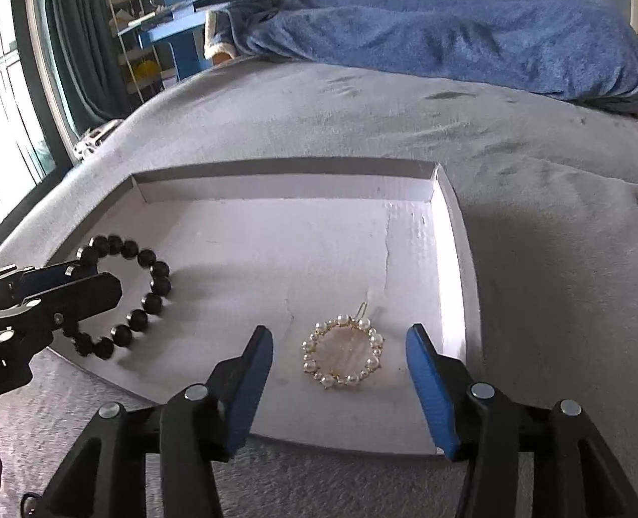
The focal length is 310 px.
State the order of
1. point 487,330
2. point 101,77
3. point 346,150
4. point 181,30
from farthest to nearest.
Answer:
point 101,77
point 181,30
point 346,150
point 487,330

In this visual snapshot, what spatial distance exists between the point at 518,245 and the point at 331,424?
6.76 inches

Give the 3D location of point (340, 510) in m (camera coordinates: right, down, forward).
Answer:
(0.007, 0.102, 0.094)

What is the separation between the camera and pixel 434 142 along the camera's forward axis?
1.023 ft

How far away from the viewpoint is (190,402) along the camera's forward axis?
0.234 ft

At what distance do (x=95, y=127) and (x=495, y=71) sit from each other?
1976mm

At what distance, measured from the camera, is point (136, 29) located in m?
1.089

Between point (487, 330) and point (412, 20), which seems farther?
point (412, 20)

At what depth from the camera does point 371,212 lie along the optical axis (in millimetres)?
220

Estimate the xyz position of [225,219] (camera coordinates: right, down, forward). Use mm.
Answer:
(-75, -31, 239)

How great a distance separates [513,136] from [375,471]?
40.5 cm

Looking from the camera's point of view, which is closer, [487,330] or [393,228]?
[487,330]

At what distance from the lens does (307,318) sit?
16.5cm

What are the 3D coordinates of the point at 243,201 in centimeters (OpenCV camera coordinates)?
(-6.4, -4.8, 25.3)

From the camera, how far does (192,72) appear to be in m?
1.524

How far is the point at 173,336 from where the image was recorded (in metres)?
0.165

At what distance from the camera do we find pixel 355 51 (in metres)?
0.703

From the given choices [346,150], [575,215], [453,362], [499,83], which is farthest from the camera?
[499,83]

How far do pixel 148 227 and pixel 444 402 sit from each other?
26.9cm

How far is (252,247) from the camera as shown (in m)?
0.211

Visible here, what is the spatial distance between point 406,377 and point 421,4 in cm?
102.2

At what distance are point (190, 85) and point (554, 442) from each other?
79.9cm

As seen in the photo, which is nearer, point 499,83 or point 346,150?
point 346,150
